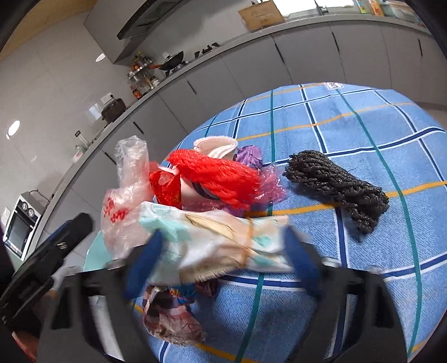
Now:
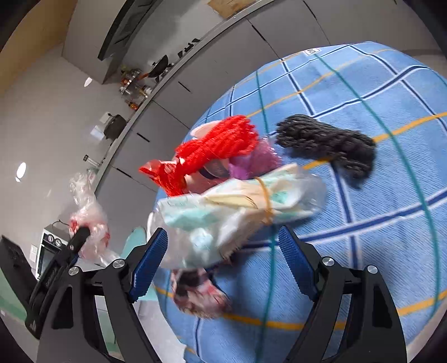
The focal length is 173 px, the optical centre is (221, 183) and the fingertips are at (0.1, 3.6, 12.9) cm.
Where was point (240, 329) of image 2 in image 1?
[213, 361]
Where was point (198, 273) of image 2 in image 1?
[170, 295]
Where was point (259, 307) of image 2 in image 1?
[236, 343]
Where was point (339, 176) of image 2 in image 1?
[343, 226]
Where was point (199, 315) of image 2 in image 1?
[169, 340]
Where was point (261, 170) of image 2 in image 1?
[262, 200]
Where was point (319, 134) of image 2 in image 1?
[334, 179]
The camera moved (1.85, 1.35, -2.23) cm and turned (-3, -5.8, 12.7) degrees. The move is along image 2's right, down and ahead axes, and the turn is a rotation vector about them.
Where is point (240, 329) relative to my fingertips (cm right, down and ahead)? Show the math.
Same point in image 1: (213, 361)
Lens distortion: too large to triangulate
Depth by eye ≈ 12.7 cm
Right of the camera ≈ 1.9 cm
Down from the camera ≈ 14.7 cm
Offset = (right, down, depth) - fingertips = (1.9, 14.7, 12.7) - (0.1, 3.6, 12.9) = (1.8, 11.1, -0.2) cm
Is that point where the fingertips would close? no
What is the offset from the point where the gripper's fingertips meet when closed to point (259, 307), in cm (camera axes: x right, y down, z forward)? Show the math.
Same point in image 1: (236, 343)
Lens distortion: too large to triangulate
Depth by eye ≈ 13.2 cm
Right of the camera ≈ 3.7 cm
Down from the camera ≈ 12.0 cm
Offset = (right, down, depth) - fingertips = (3.7, 12.0, 13.2) - (0.1, 3.6, 12.9) = (3.6, 8.4, 0.3) cm
Is that point where the fingertips would close? no
